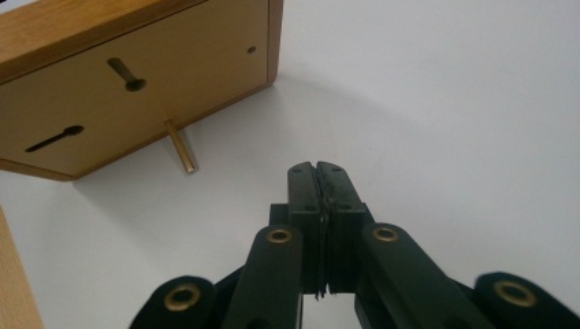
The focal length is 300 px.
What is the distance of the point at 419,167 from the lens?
187 mm

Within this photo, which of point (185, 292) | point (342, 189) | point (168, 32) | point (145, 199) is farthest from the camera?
point (145, 199)

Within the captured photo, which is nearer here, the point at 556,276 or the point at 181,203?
the point at 556,276

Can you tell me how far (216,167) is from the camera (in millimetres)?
204

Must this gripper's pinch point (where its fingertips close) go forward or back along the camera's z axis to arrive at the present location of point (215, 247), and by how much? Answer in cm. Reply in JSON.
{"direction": "forward", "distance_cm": 6.2}

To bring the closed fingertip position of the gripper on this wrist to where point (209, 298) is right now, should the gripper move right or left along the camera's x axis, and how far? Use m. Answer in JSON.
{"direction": "left", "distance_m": 0.024}

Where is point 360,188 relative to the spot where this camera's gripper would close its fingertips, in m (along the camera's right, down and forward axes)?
(0.035, 0.008, 0.071)

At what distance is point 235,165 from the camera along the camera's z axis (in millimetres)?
203

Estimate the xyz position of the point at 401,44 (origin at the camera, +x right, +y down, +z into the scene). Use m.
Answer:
(0.094, -0.101, 0.250)

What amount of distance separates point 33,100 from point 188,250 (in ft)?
0.34

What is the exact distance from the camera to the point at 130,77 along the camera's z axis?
14.8 centimetres

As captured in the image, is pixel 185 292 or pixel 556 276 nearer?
pixel 185 292

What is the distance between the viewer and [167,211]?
190 mm

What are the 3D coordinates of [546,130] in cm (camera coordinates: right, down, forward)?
(16.6, -2.1, 19.1)

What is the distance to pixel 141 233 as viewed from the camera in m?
0.18

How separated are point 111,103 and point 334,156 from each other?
0.13 m

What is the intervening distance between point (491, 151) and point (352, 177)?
9.0 cm

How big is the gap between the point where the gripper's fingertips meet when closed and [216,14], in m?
0.09

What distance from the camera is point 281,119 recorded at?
0.22 meters

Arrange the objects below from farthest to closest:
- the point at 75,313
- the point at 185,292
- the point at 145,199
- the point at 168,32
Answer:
the point at 145,199 → the point at 75,313 → the point at 168,32 → the point at 185,292

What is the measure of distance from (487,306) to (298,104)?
18.8cm

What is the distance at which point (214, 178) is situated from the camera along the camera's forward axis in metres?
0.20

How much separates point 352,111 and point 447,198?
8.6 centimetres

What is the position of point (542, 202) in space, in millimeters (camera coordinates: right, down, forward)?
(143, 21, 167)

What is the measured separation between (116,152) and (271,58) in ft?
0.41

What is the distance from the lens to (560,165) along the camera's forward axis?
0.18m

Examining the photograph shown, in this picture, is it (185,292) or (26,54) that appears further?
(26,54)
